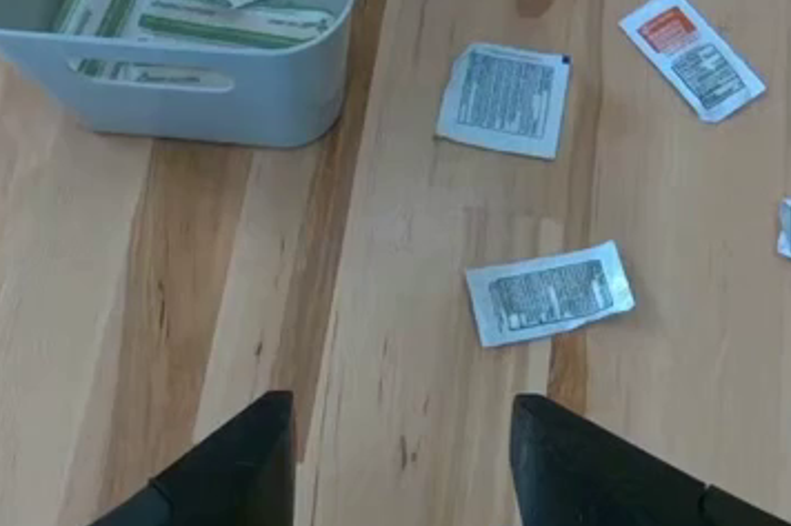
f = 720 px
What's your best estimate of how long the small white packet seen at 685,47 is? about 2.4 inches
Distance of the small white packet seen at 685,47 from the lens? about 12.2 inches
